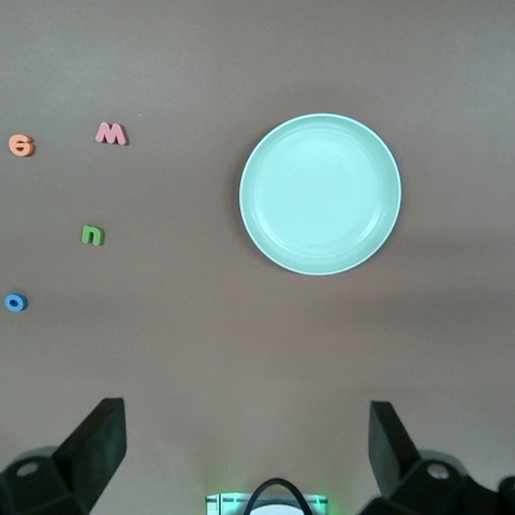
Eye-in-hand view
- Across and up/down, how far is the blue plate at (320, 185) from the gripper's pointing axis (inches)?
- 3 in to the right, then 4 in up
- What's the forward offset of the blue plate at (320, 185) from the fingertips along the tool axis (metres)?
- 0.38 m
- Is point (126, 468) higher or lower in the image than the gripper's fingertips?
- lower
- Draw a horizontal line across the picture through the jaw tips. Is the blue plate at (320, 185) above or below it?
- above
